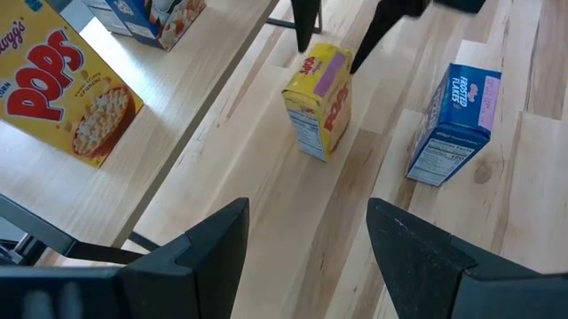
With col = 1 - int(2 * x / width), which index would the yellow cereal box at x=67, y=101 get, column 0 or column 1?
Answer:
column 1
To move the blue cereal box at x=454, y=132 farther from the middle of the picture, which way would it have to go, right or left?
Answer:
right
